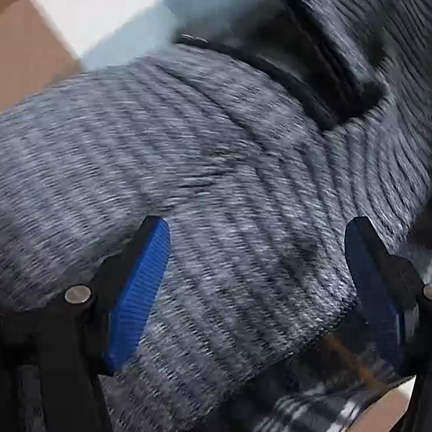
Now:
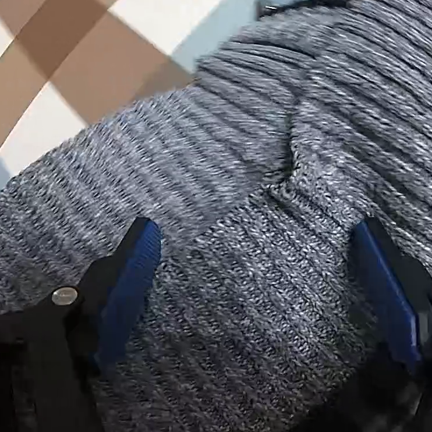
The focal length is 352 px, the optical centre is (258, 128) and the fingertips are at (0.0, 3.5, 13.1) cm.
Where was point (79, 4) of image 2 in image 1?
out of view
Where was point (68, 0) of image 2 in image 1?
out of view
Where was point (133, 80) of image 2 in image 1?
[41, 75]
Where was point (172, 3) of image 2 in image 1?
[89, 4]
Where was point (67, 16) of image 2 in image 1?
out of view
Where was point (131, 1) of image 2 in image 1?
out of view
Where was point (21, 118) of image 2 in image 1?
out of view
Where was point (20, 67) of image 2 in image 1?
out of view
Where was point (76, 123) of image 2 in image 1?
out of view
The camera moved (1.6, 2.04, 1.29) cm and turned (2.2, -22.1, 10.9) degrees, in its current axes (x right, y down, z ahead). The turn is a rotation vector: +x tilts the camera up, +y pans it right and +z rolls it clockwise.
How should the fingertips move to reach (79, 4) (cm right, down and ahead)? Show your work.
Match in image 1: out of view, so can't triangulate
Depth by eye ≈ 19.3 cm
Right of the camera ≈ -11.4 cm
Down from the camera ≈ -7.8 cm
From the fingertips = (right, down, depth) − fingertips = (-11.4, -7.8, 19.3) − (0.0, 3.5, 13.1) = (-11.4, -11.3, 6.2) cm
Between the fingers? no
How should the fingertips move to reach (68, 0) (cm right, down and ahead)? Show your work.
Match in image 1: out of view, so can't triangulate
Depth by eye ≈ 19.5 cm
Right of the camera ≈ -12.5 cm
Down from the camera ≈ -8.4 cm
From the fingertips = (right, down, depth) − fingertips = (-12.5, -8.4, 19.5) − (0.0, 3.5, 13.1) = (-12.5, -11.9, 6.4) cm
Between the fingers? no
